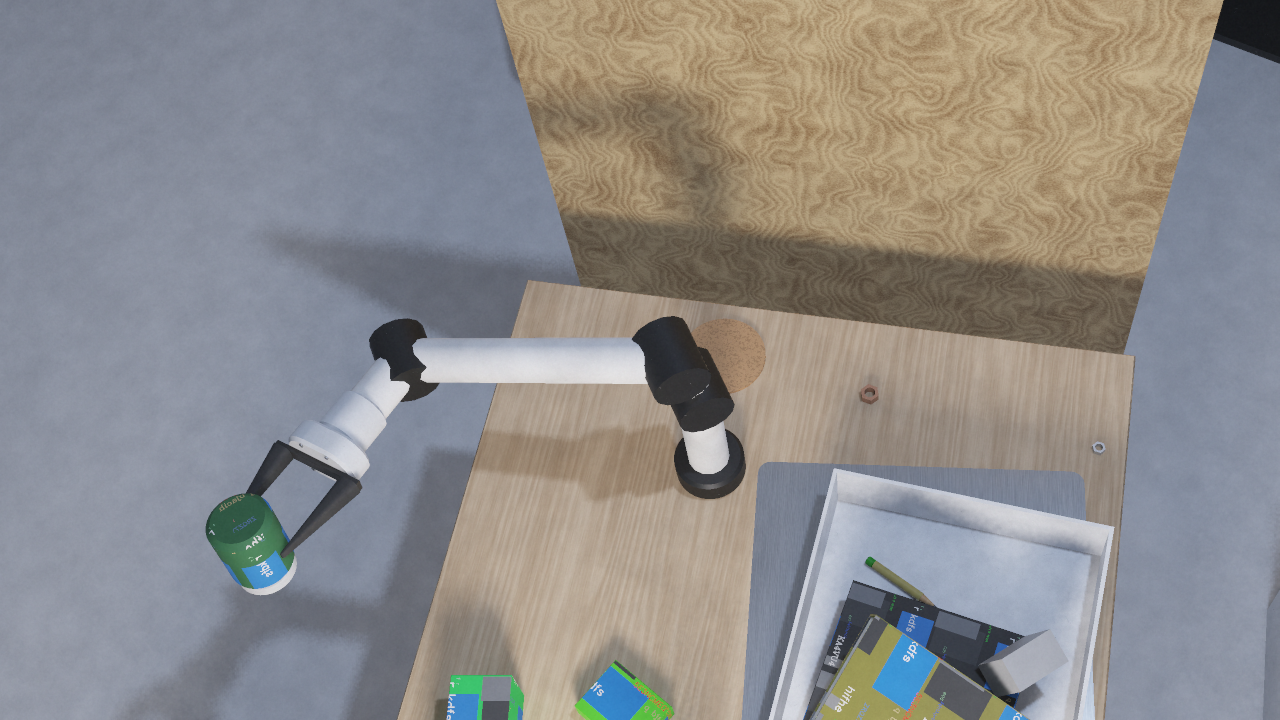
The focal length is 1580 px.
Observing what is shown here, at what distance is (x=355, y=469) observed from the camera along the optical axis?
1615mm

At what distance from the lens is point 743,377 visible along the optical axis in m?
1.880

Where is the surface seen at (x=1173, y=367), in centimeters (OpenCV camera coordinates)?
(88.8, 1.2, 262.6)

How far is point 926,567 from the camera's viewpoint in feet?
5.693

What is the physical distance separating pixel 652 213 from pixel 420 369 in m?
0.525

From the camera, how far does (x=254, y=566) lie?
1.552 m

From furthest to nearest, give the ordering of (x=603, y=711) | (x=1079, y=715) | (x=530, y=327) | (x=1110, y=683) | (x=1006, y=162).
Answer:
1. (x=1110, y=683)
2. (x=530, y=327)
3. (x=1006, y=162)
4. (x=603, y=711)
5. (x=1079, y=715)

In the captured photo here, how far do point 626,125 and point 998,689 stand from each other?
31.42 inches

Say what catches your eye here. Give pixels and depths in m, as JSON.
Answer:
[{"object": "box", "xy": [622, 698], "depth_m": 1.680}, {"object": "nut", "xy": [869, 389], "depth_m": 1.849}]

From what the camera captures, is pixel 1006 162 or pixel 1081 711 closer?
pixel 1081 711

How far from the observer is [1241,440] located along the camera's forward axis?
254.8cm

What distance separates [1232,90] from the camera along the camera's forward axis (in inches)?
113.58

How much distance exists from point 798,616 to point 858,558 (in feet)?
0.442

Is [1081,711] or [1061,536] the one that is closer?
[1081,711]

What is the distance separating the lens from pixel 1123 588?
2.452 m

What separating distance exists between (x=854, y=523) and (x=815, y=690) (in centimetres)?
22.3

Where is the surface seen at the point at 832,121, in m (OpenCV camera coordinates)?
(0.223, -0.276, 1.828)

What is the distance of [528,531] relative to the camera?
1821 mm
